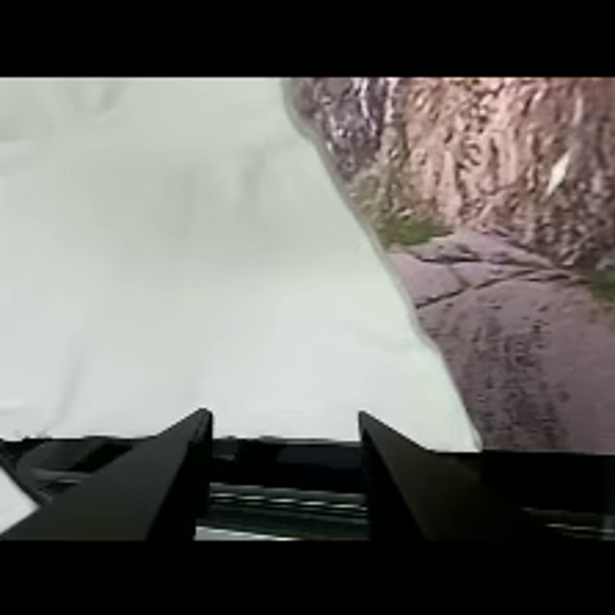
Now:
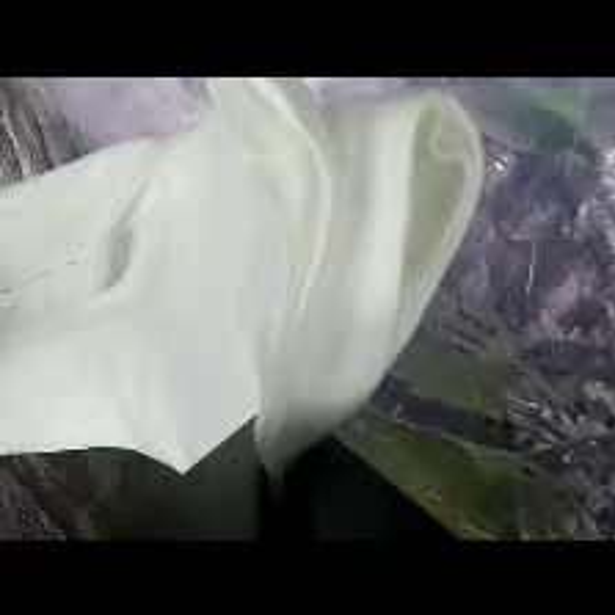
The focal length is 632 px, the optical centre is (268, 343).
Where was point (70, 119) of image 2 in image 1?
out of view
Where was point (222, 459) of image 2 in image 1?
on the gripper
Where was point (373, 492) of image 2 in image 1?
on the gripper
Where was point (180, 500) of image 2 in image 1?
on the gripper
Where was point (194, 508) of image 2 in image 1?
on the gripper
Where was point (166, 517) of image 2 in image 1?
on the gripper
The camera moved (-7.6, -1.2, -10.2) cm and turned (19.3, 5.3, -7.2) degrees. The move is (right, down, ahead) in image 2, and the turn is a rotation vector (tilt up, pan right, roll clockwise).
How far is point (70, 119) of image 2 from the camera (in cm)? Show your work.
Same point in image 1: out of view, so can't triangulate
Depth by eye ≈ 36.2 cm
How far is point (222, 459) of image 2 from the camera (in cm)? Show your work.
Same point in image 1: it moves with the camera, so can't triangulate
Depth by eye ≈ 12.9 cm
